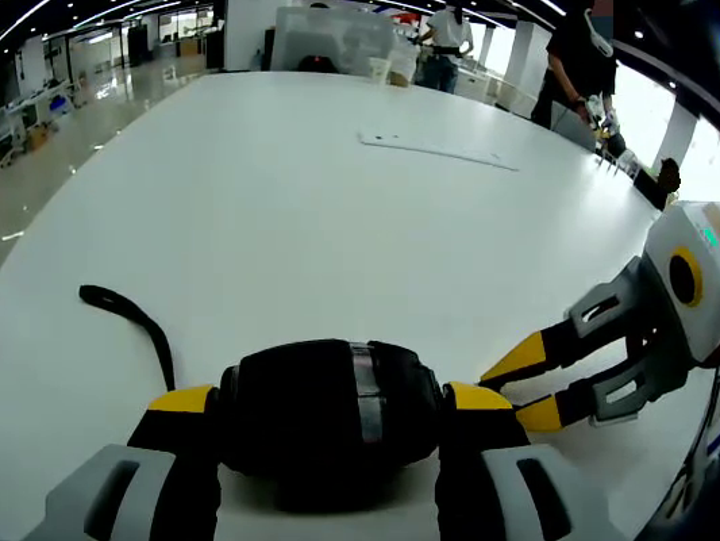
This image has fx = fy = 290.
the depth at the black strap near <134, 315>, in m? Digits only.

0.154

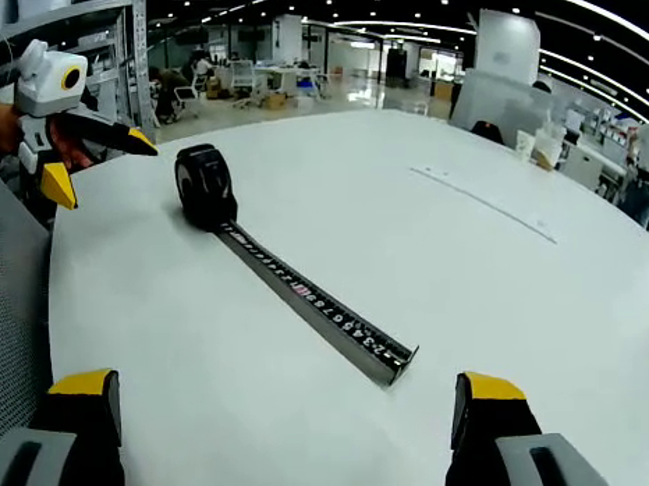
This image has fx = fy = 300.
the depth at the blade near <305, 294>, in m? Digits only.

0.233

